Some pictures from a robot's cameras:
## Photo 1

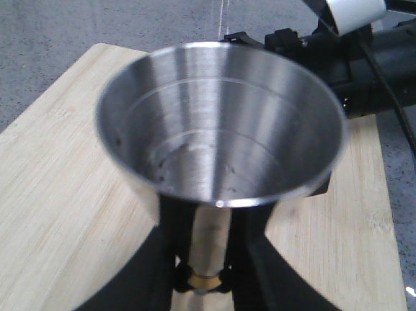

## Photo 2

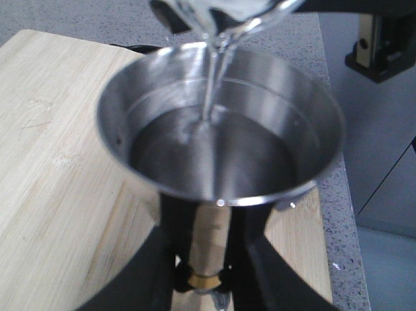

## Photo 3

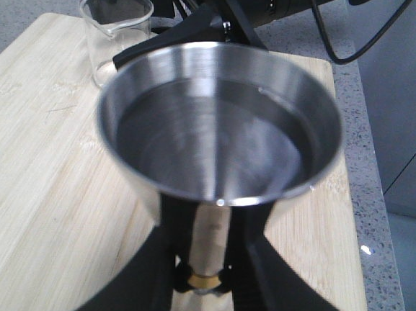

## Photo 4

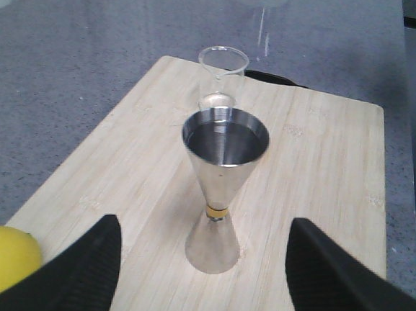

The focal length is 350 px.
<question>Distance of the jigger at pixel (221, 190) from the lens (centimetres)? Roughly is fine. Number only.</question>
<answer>19</answer>
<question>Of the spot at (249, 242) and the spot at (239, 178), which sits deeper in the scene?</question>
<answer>spot at (249, 242)</answer>
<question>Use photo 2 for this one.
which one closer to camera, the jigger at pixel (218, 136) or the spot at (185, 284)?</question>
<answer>spot at (185, 284)</answer>
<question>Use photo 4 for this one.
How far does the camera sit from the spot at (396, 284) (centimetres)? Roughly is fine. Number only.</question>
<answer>28</answer>
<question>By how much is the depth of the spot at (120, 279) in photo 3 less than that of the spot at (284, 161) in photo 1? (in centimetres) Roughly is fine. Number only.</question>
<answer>4</answer>
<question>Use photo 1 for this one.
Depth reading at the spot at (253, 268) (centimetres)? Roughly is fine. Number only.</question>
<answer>8</answer>
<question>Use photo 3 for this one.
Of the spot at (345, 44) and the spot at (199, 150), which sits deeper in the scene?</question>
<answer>spot at (345, 44)</answer>
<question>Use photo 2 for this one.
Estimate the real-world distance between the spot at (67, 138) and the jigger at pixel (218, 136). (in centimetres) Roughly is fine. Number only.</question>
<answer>16</answer>
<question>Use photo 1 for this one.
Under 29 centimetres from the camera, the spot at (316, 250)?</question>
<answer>Yes</answer>
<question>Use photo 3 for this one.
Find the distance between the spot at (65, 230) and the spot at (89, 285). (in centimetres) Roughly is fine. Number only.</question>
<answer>3</answer>
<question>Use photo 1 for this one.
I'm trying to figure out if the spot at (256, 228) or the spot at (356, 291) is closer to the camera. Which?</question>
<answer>spot at (256, 228)</answer>
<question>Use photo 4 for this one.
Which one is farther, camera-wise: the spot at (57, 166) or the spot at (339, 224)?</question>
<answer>spot at (57, 166)</answer>
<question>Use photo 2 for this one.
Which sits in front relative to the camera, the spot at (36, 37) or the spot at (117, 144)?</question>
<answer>spot at (117, 144)</answer>
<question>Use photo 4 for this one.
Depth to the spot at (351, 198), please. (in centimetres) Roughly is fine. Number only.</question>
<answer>31</answer>
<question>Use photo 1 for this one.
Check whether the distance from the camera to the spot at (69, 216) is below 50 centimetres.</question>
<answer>Yes</answer>
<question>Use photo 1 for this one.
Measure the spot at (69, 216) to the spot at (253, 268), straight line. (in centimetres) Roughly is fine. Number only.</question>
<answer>16</answer>
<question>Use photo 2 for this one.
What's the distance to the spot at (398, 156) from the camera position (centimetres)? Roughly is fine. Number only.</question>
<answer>89</answer>
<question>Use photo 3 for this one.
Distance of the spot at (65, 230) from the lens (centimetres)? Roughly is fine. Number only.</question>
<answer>19</answer>
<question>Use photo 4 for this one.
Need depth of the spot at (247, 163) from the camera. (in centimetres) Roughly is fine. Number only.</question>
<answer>17</answer>
